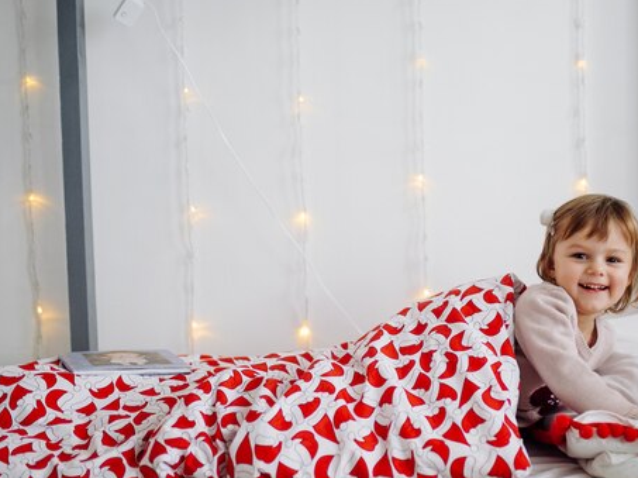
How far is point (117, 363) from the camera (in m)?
1.911
